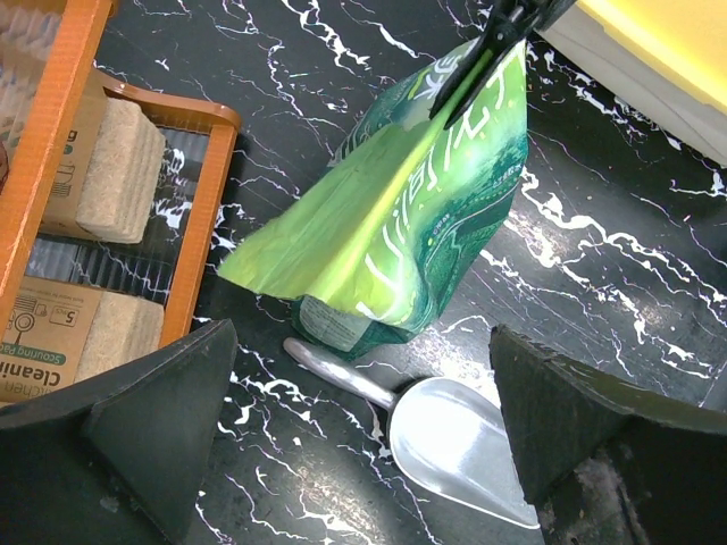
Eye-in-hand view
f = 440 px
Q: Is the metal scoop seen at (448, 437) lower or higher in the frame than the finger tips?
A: Lower.
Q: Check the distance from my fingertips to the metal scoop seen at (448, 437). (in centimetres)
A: Around 24.3 centimetres.
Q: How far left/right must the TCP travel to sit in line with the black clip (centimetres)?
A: 6.4 centimetres to the right.
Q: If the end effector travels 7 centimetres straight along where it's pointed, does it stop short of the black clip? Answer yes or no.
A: Yes.
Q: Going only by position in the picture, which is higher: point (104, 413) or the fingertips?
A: The fingertips.
